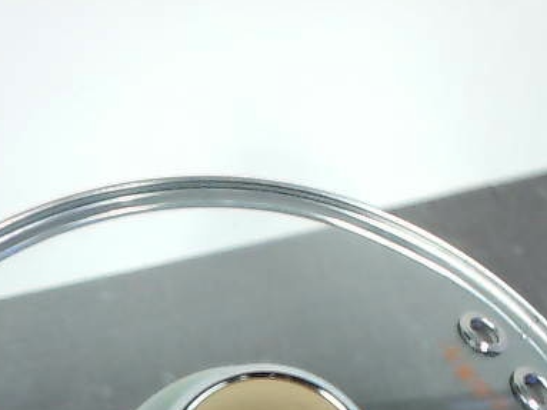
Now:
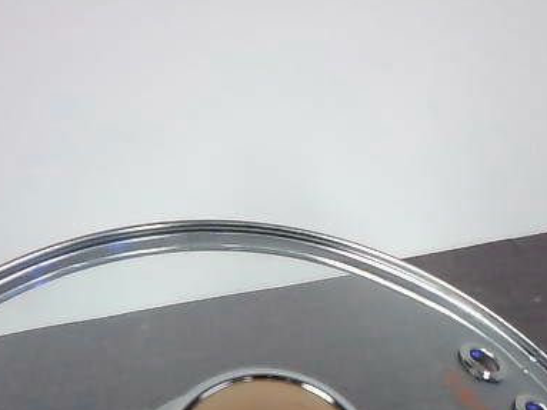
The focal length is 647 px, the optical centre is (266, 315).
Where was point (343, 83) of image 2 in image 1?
[302, 21]
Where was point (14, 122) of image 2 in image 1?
out of view
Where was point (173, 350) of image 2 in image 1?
[135, 323]
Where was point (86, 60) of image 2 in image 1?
[13, 7]
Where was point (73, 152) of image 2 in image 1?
[9, 112]
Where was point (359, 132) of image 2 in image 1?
[322, 76]
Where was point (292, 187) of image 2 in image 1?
[253, 140]
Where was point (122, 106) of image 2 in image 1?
[58, 58]
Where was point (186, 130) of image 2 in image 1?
[132, 82]
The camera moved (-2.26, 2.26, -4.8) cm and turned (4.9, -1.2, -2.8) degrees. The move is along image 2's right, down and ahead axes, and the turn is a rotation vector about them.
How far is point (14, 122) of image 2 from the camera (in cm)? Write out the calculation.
In image 1: out of view, so can't triangulate
Depth ≈ 74.0 cm
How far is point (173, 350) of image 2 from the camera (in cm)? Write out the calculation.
In image 1: (135, 323)
Lens distortion: small
Corrected for the turn = (135, 323) rotated by (-4.9, 1.2, 2.8) degrees = (147, 372)
Parallax in x = 147 − 173 = -26 px
Pixels from centre = 147 − 266 = -119 px
Depth = (focal length × move right − pixels from centre × move ahead) ÷ parallax = (647 × (-2.26) − (-119) × (-4.8)) ÷ (-26) = (-1462.22 − 571.2) ÷ (-26) = -2033.42 ÷ (-26) = 78.2 cm
